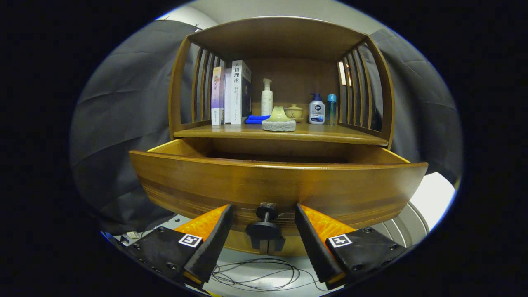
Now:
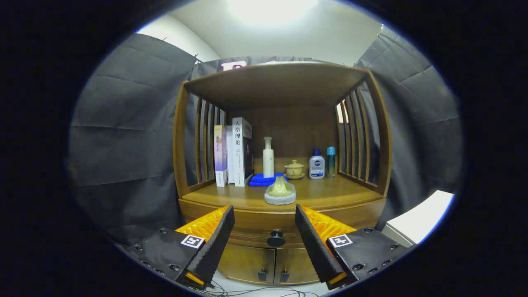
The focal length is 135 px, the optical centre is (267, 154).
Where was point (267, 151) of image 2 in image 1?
[266, 92]
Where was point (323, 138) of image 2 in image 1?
[324, 89]
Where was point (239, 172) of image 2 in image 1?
[236, 109]
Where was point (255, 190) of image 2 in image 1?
[252, 127]
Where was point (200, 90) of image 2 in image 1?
[202, 40]
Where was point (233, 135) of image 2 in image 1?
[232, 75]
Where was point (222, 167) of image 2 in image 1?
[219, 105]
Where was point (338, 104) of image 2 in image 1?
[340, 61]
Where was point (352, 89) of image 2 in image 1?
[353, 48]
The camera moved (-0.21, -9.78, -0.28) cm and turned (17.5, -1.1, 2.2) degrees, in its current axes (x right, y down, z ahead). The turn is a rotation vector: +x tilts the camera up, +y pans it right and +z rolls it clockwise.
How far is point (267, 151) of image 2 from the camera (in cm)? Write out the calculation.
Same point in image 1: (266, 92)
Lens distortion: too large to triangulate
Depth ≈ 51.7 cm
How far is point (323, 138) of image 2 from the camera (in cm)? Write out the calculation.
Same point in image 1: (324, 89)
Lens distortion: too large to triangulate
Depth ≈ 58.3 cm
